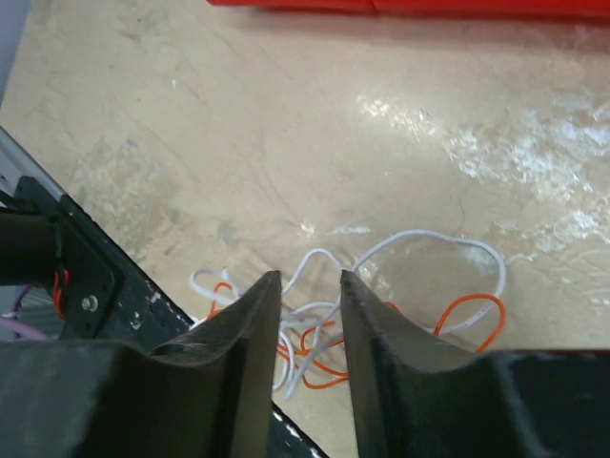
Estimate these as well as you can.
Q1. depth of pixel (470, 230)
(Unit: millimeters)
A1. roughly 182 mm

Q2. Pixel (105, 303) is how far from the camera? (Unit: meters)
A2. roughly 0.31 m

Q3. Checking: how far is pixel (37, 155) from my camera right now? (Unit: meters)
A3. roughly 0.40 m

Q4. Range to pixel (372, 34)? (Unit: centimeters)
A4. roughly 21 cm

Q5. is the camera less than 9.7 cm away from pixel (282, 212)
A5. no

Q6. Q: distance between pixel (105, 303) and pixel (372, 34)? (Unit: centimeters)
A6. roughly 28 cm

